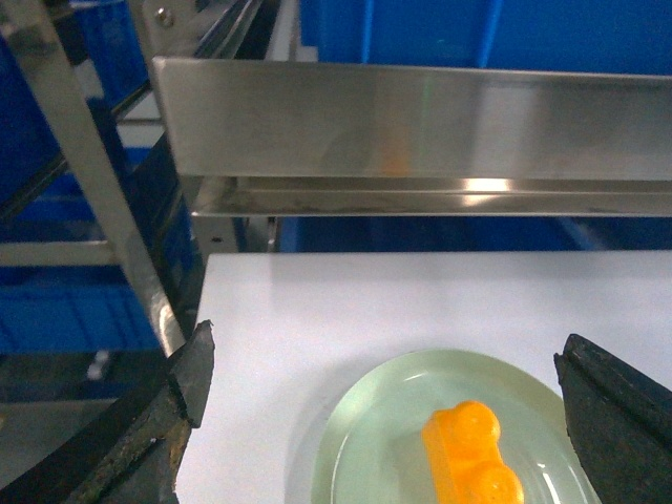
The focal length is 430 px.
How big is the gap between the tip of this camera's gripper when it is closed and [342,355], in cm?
21.1

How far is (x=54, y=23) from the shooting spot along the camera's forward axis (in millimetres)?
304

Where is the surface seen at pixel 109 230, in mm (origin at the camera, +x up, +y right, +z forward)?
(34, -247, 436)

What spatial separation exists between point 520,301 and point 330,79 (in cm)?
23.8

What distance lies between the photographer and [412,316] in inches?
13.19

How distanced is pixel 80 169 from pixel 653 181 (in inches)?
18.65

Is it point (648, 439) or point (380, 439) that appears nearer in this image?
point (648, 439)

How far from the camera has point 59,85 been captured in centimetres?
33.2

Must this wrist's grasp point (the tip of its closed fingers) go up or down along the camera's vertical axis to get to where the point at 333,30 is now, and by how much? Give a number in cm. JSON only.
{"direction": "up", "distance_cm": 14.6}

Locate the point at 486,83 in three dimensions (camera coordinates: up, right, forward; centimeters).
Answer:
(10.2, 7.8, 23.8)

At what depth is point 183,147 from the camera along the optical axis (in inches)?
9.84

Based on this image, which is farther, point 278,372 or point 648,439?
point 278,372

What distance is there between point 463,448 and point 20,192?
58.8 centimetres

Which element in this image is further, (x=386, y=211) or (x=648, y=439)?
(x=386, y=211)

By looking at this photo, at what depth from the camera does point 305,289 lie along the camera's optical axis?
347mm

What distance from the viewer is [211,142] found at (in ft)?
0.816

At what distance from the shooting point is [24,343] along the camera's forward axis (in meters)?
0.789

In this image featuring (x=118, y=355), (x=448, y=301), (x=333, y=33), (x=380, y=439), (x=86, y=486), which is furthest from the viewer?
(x=118, y=355)

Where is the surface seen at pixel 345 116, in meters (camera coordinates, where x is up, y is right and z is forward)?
(0.085, -0.001, 0.244)

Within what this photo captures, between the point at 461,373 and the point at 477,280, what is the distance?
0.328 ft

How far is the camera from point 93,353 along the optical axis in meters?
0.843

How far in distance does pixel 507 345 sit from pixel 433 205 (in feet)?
0.403

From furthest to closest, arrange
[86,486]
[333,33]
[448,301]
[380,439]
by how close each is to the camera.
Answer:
[448,301]
[380,439]
[333,33]
[86,486]

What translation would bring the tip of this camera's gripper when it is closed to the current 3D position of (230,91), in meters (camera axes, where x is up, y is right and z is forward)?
(0.117, -0.073, 0.131)

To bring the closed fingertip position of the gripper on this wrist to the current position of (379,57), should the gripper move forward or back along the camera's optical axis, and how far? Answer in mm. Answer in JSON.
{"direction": "forward", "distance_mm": 133}

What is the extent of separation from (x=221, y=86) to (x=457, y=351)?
0.734ft

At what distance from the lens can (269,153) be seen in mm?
256
